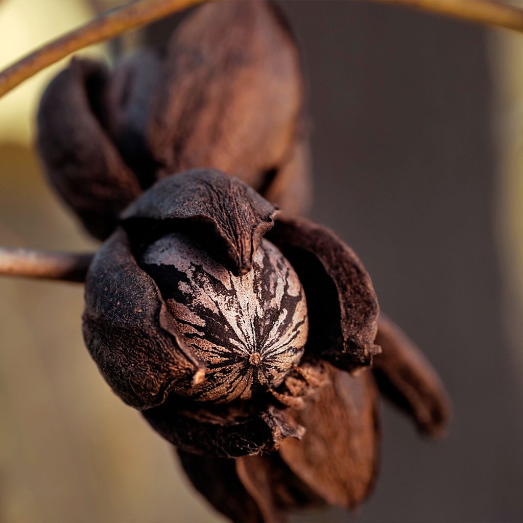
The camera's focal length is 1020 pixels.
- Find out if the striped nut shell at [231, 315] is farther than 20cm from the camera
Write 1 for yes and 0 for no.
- 0
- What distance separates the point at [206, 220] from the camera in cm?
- Approximately 12.6cm
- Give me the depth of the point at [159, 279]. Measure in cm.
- Approximately 12.8cm
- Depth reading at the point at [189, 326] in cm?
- Approximately 12.5cm
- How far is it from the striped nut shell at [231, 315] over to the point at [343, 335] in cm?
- Approximately 1.6cm
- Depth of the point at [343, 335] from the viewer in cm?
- Approximately 13.2cm
